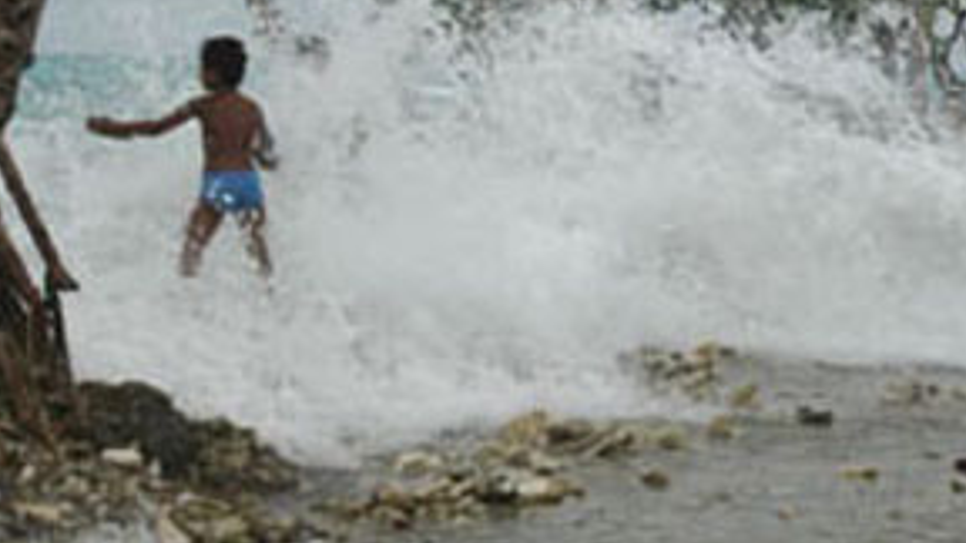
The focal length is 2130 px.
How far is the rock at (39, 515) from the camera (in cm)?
789.5
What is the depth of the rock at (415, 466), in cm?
927.7
